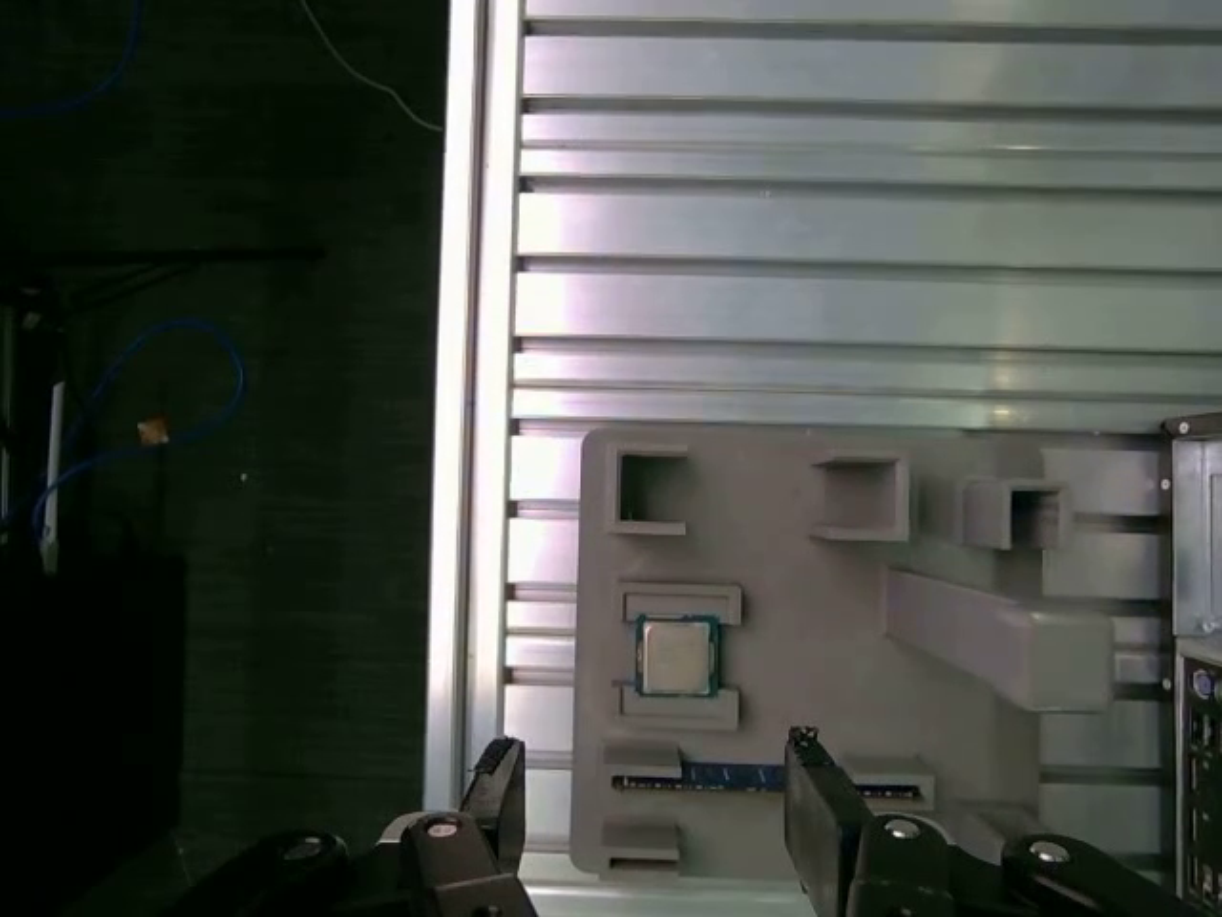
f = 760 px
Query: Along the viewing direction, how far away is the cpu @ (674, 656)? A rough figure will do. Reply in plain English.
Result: In camera coordinates, the cpu @ (674, 656) has a depth of 34 centimeters.
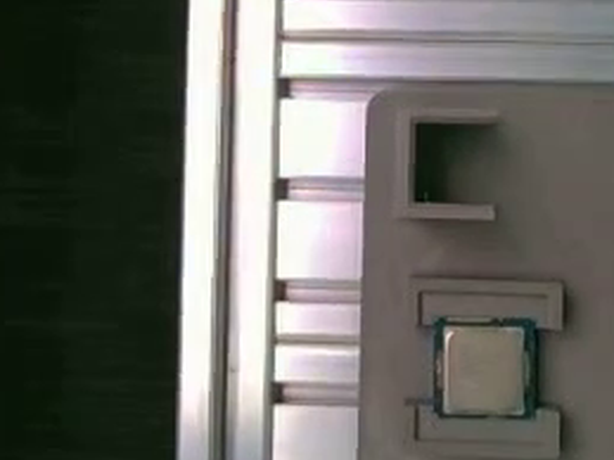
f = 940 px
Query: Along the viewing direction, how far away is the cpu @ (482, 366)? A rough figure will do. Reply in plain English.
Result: In camera coordinates, the cpu @ (482, 366) has a depth of 35 centimeters.
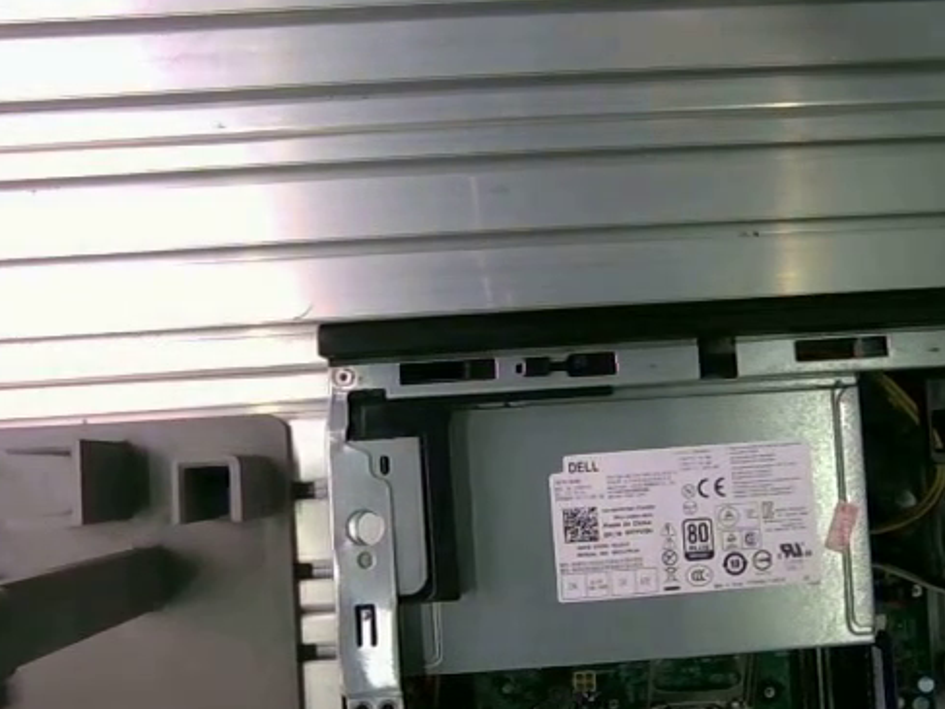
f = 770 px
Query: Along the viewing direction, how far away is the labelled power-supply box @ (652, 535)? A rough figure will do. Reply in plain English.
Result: In camera coordinates, the labelled power-supply box @ (652, 535) has a depth of 22 centimeters.
